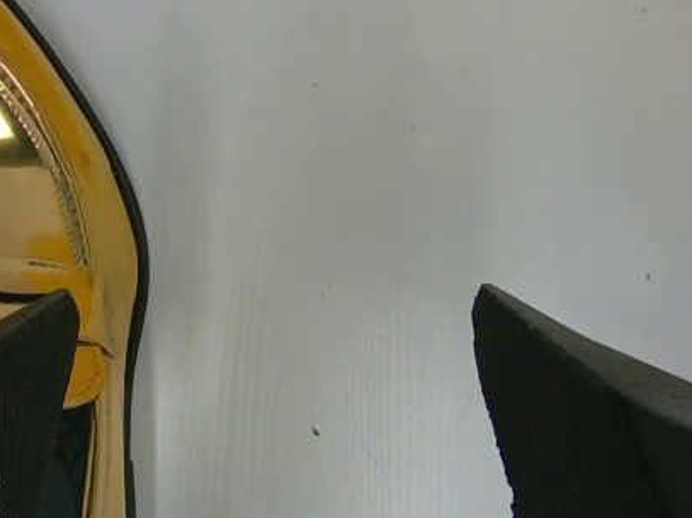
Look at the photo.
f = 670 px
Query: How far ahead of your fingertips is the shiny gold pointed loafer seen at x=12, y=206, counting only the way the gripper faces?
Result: About 8.2 centimeters along the axis.
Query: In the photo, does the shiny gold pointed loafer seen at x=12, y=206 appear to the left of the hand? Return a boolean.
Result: True
